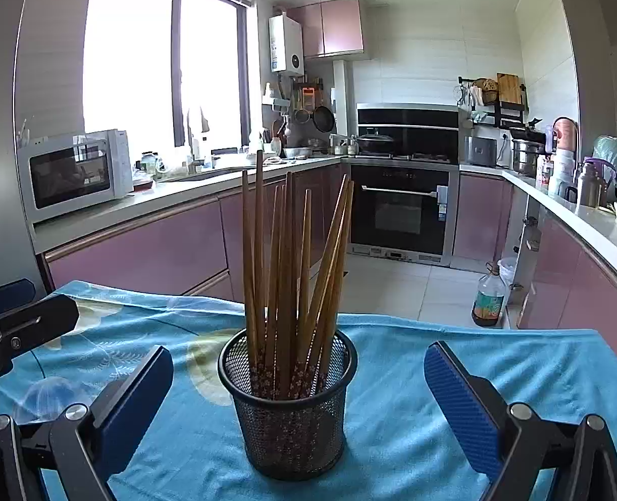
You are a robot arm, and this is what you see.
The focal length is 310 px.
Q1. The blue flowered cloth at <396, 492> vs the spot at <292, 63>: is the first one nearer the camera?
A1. yep

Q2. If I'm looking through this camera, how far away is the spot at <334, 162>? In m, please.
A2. ~2.243 metres

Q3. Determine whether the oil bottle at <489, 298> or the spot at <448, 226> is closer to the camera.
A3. the oil bottle at <489, 298>

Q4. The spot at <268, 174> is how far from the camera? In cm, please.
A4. ~149.4 centimetres

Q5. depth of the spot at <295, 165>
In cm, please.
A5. ~171.5 centimetres

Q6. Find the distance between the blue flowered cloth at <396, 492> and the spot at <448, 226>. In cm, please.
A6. ~223.8 centimetres

